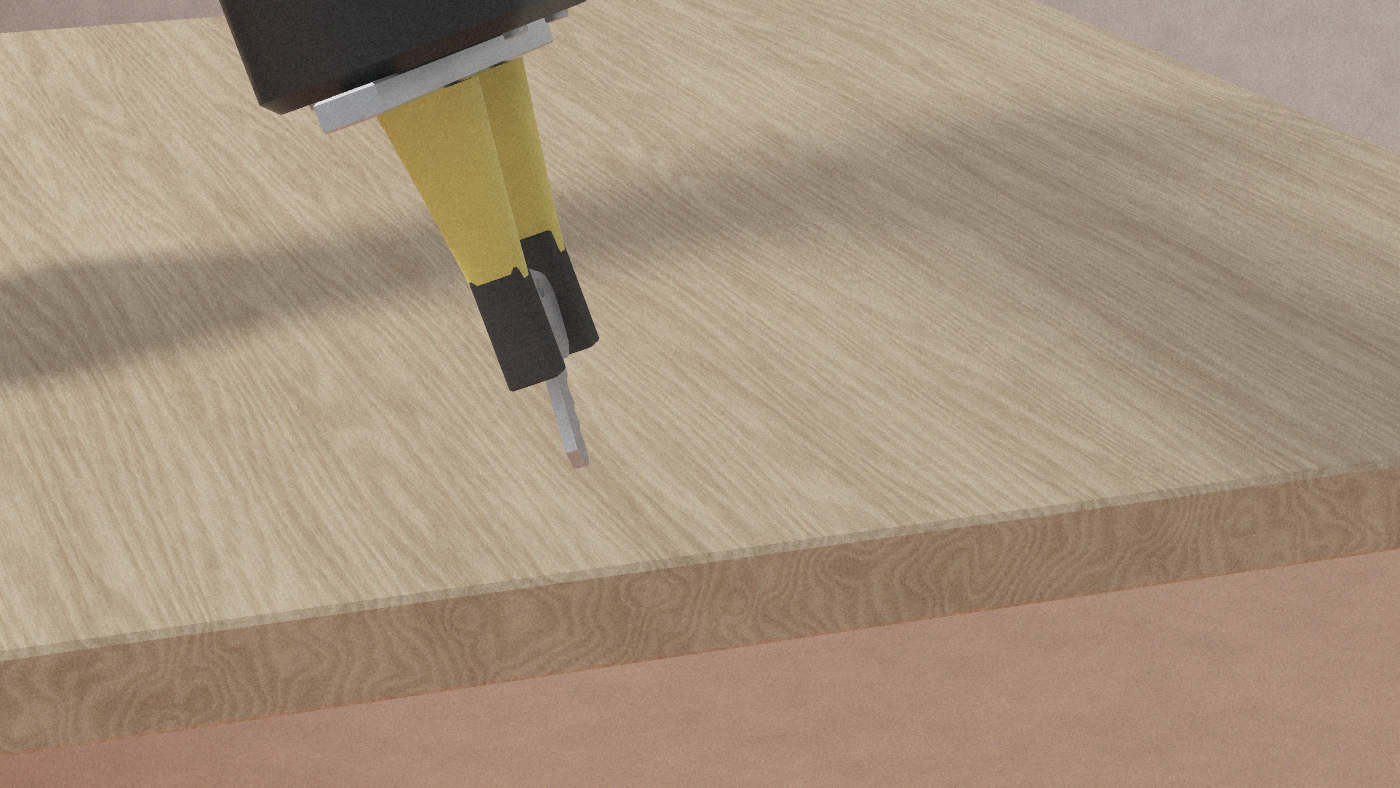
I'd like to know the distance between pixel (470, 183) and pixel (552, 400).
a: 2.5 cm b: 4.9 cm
b
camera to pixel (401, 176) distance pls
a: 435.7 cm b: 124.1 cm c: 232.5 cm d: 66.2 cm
b
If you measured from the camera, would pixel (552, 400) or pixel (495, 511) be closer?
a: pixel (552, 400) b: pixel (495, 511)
a
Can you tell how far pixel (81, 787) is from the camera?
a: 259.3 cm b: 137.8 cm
a
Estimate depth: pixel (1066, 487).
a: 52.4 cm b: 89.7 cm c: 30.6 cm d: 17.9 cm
b
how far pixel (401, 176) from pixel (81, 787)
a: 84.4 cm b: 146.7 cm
b
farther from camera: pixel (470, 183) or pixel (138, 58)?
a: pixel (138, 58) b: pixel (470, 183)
a
